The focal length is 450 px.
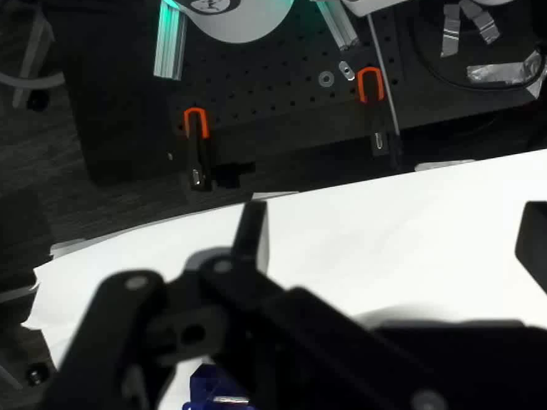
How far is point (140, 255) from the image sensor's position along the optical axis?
0.58 metres

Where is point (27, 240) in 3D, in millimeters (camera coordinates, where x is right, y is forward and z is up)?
(-819, 1613, -121)

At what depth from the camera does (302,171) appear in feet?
3.65

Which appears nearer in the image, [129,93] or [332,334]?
[332,334]

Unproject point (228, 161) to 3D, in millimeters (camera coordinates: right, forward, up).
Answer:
(-62, 645, 61)

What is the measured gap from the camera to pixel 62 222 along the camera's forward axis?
1569 millimetres

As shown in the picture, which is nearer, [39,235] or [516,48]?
[516,48]

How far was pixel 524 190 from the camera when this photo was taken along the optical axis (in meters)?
0.46

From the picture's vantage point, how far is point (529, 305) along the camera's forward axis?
0.45 m

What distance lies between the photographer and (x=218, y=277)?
0.11m

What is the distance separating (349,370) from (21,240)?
177.0cm

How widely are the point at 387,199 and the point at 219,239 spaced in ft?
0.67

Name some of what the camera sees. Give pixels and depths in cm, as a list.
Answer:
- dark base plate [278, 80]: 61.5 cm

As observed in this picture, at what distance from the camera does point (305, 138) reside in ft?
2.01

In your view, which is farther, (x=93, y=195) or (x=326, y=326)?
(x=93, y=195)

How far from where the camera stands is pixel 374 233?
50.7 centimetres

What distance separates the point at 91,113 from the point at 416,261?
51.4 centimetres

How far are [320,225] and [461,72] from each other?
25.5cm
